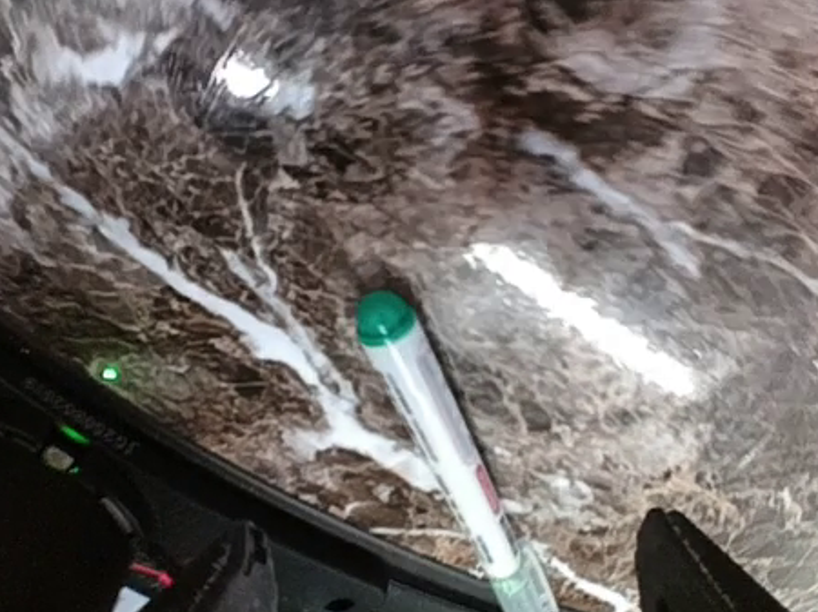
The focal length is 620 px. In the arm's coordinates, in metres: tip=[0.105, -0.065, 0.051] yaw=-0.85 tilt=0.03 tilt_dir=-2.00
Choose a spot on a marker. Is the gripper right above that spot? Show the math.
Marker: at (397, 345)
Going straight down, the gripper lands at: (454, 415)
Offset right in the picture ~ -0.010 m
Offset up in the picture ~ 0.019 m
Picture right, in the arm's axes = (cos(yaw), sin(yaw)) = (cos(-0.85), sin(-0.85)) = (0.660, -0.751)
Picture up, in the arm's axes = (-sin(yaw), cos(yaw)) = (0.751, 0.660)
Move = offset right * picture right + offset up * picture up = -0.010 * (0.660, -0.751) + 0.019 * (0.751, 0.660) = (0.008, 0.020) m
Target = tip + move = (0.105, -0.065) + (0.008, 0.020) = (0.113, -0.045) m
Length of the move = sqrt(0.008**2 + 0.020**2) = 0.022 m
Lined up (within 0.02 m)? 0.022 >= 0.02, so no
